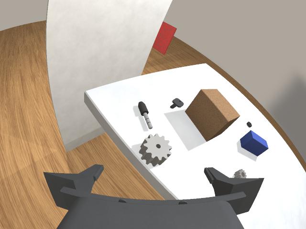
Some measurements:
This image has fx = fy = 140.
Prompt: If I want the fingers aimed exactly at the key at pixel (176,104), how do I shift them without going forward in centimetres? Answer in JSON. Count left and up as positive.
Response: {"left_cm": -4.5, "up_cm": 4.4}

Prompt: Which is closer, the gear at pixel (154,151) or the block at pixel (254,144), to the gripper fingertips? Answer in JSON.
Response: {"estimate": "gear"}

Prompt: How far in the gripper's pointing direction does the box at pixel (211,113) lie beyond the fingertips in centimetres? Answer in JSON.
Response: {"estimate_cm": 11.8}

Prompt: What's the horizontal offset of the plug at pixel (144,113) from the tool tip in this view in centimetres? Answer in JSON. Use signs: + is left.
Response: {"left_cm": 1.7}

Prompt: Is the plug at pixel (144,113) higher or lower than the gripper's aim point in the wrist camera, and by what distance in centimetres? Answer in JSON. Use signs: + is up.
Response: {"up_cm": 3.4}

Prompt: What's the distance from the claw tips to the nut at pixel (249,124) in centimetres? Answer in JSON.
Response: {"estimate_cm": 37.1}

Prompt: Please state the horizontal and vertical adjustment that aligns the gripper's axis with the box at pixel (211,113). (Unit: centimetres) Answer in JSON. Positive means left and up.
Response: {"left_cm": -9.9, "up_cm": 3.4}

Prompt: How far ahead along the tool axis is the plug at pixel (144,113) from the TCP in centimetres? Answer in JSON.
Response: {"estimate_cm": 11.1}

